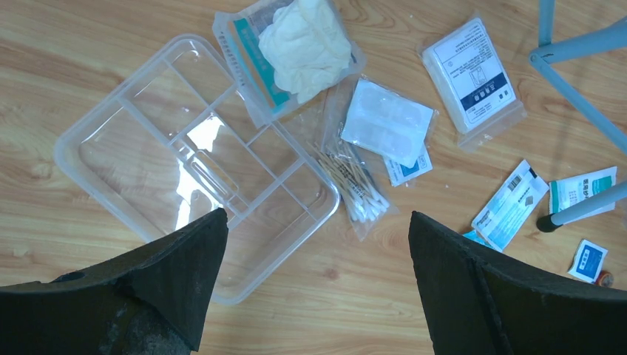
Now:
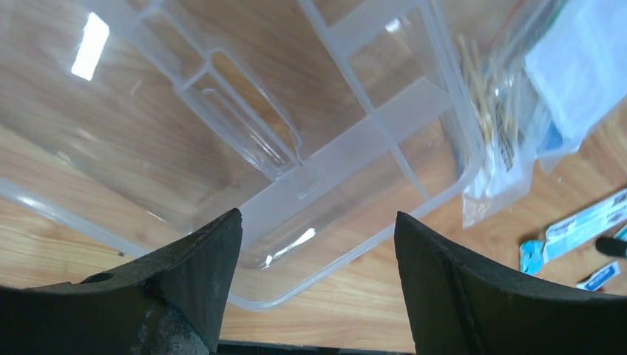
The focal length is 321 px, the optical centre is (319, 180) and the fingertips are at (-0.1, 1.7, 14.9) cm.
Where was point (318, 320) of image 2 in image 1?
[334, 341]
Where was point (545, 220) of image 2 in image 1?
[466, 217]
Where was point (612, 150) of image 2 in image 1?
[468, 157]
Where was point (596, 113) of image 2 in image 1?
[413, 148]
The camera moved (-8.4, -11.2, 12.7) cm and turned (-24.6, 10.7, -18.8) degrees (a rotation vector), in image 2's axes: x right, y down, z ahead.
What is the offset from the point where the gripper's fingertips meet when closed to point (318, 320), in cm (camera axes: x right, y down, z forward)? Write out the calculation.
Same point in image 1: (334, 341)
Lens distortion: small
Corrected for the turn = (334, 341) rotated by (24.6, -10.7, 18.8) degrees = (249, 182)
Shift in y = 182 - 320 = -138 px
Pixels from centre = 182 - 180 = 2 px
Depth = (focal length · move down - pixels from centre · move ahead) / shift = (321 · (-11.2) - 2 · 12.7) / (-138) = (-3595.2 - 25.4) / (-138) = -3620.6 / (-138) = 26.2 cm
Right of the camera = (x - centre x) · depth / focal length = (318 - 319) · 26.2 / 321 = -0.1 cm
Down from the camera = (y - centre y) · depth / focal length = (320 - 180) · 26.2 / 321 = 11.4 cm
From the fingertips = (right, down, depth) - fingertips = (-0.1, 11.4, 26.2) - (-0.1, 1.7, 14.9) = (0.0, 9.7, 11.3) cm
Would closing now pinch that exact spot? no
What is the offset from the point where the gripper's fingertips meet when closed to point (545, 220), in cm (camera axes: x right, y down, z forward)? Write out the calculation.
Same point in image 1: (466, 217)
Lens distortion: small
Corrected for the turn = (466, 217) rotated by (24.6, -10.7, 18.8) degrees = (404, 115)
Shift in x = 404 - 545 = -141 px
Pixels from centre = 404 - 319 = 85 px
Depth = (focal length · move right - pixels from centre · move ahead) / shift = (321 · (-8.4) - 85 · 12.7) / (-141) = (-2696.4 - 1079.5) / (-141) = -3775.9 / (-141) = 26.8 cm
Right of the camera ≈ 19.1 cm
Down from the camera ≈ 3.3 cm
From the fingertips = (right, down, depth) - fingertips = (19.1, 3.3, 26.8) - (-0.1, 1.7, 14.9) = (19.2, 1.6, 11.9) cm
Would closing now pinch that exact spot? no
